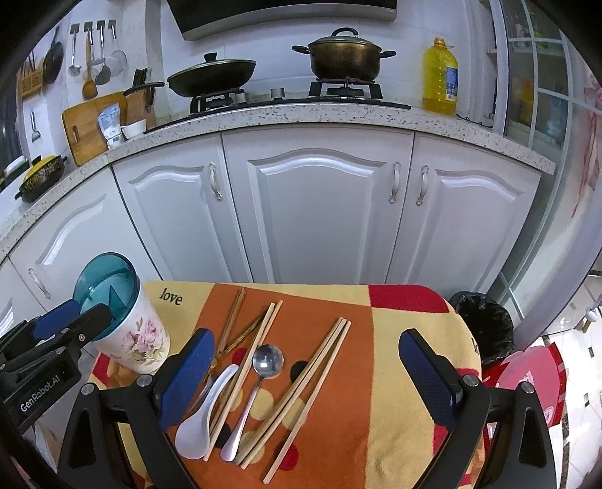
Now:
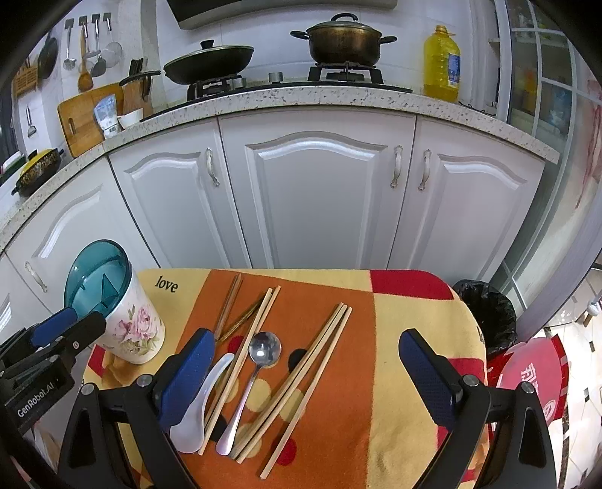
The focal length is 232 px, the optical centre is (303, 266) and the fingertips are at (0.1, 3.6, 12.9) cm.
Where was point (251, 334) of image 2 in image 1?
[255, 347]
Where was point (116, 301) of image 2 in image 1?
[125, 313]
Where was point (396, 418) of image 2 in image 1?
[395, 425]
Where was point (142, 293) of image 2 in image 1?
[149, 305]
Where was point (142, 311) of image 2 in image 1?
[149, 323]
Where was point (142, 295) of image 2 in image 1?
[149, 308]
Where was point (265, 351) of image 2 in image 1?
[268, 363]
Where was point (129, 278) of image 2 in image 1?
[137, 291]
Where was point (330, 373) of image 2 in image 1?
[330, 384]
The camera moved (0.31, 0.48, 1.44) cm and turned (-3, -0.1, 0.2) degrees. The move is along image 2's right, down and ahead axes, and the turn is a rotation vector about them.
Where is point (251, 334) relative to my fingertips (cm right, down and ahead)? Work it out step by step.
Same point in image 1: (255, 347)
Lens distortion: small
With the camera's turn undone = (255, 347) rotated by (3, 0.1, -0.2) degrees = (256, 334)
Disparity in x = 256 - 251 = 5 px, too small to triangulate
Depth ≈ 28.0 cm
Right of the camera ≈ -6.5 cm
Down from the camera ≈ 8.6 cm
From the fingertips = (right, down, depth) - fingertips = (-6.5, 8.6, 28.0) - (0.1, 3.6, 12.9) = (-6.6, 5.0, 15.1) cm
Between the fingers? no
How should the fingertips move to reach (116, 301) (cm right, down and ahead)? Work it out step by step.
Same point in image 1: (125, 313)
Lens distortion: too large to triangulate
Depth ≈ 18.9 cm
Right of the camera ≈ -20.1 cm
Down from the camera ≈ 3.7 cm
From the fingertips = (right, down, depth) - fingertips = (-20.1, 3.7, 18.9) - (0.1, 3.6, 12.9) = (-20.2, 0.1, 6.0) cm
Between the fingers? no
